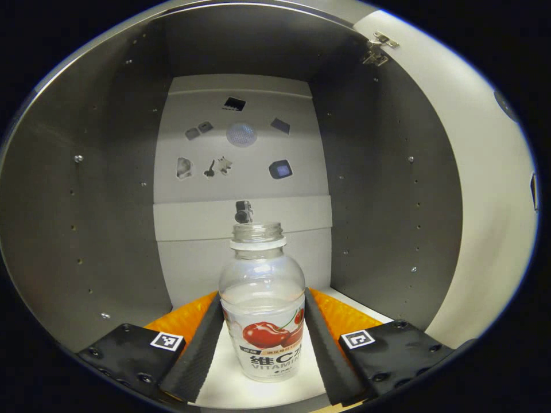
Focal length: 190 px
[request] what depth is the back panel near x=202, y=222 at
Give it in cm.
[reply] 29.4 cm
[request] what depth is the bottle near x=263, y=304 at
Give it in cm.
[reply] 10.1 cm
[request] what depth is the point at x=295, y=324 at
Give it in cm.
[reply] 10.7 cm
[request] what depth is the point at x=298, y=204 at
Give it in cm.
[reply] 34.9 cm
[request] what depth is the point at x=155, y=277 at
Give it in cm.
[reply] 23.9 cm
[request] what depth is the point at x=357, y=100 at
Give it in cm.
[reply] 25.0 cm
